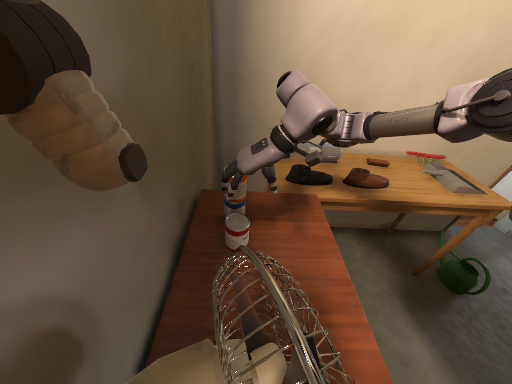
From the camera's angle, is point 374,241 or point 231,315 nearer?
point 231,315

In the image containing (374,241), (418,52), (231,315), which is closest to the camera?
(231,315)

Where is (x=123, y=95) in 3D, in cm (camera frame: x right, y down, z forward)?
(-21.1, -15.3, 30.8)

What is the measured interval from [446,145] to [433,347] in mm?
1312

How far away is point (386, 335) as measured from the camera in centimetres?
121.4

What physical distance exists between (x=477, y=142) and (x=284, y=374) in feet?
6.479

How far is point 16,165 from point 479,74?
1.832m

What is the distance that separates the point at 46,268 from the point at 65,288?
0.039 metres

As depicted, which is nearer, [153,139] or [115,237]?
[115,237]

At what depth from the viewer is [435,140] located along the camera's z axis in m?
1.329

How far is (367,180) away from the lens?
102.3 centimetres

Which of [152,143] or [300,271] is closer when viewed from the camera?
[152,143]

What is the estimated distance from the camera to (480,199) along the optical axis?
3.432 ft

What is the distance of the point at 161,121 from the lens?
0.448 meters

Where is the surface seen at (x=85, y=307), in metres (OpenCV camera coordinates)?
(-0.222, 0.151, 0.252)

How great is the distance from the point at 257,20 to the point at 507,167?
6.872 ft

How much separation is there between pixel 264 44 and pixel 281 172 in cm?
65.5

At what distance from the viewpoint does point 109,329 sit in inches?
11.89

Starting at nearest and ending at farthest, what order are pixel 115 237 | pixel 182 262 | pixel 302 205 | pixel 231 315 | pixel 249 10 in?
pixel 115 237, pixel 231 315, pixel 182 262, pixel 302 205, pixel 249 10

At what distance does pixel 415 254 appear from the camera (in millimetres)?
1712

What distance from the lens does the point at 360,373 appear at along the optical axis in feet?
1.341

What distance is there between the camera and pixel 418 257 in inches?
66.52

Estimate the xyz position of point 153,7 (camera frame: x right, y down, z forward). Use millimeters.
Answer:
(-205, -369, 387)
